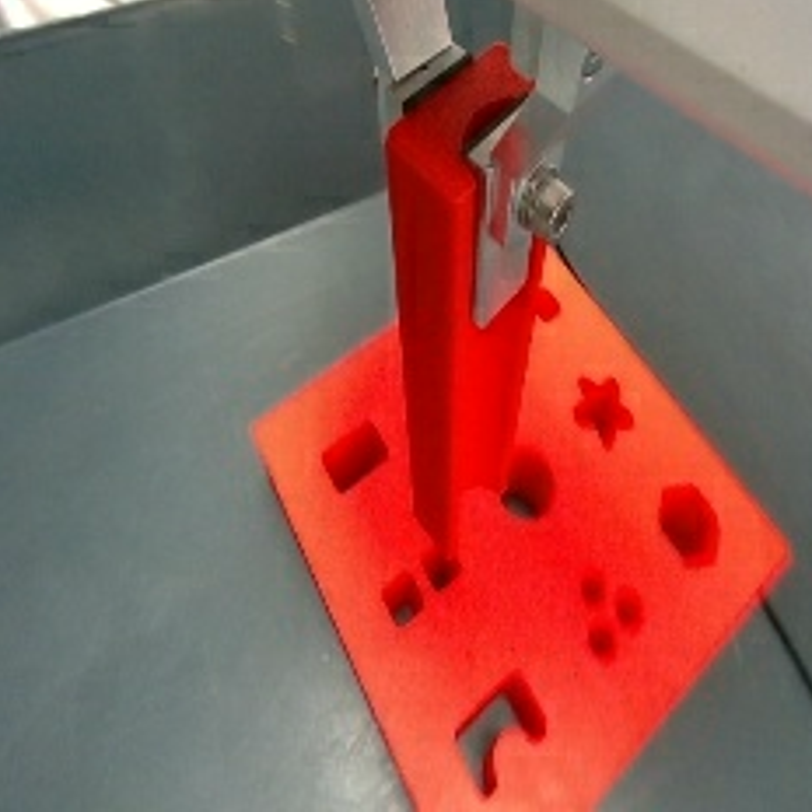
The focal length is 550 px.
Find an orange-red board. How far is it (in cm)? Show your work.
Position in the image: (621, 554)
Edge pixels: (356, 664), (686, 416)
Size in pixels = sqrt((686 - 356)**2 + (664 - 416)**2) = 413 px
True size ~ 22.9 cm
Distance = focal length * true size / size in pixels = 550 * 22.9 / 413 = 30.5 cm
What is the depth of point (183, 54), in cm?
37.7
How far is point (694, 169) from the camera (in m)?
0.391
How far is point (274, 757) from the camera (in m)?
0.301
